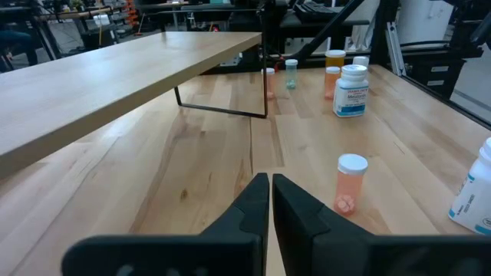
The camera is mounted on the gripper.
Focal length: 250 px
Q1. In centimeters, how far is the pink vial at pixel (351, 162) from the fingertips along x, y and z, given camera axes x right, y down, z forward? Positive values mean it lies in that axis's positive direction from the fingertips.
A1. (9.9, 0.4, 15.1)

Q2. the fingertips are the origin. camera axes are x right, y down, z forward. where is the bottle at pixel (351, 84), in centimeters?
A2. (17.9, -12.0, 34.2)

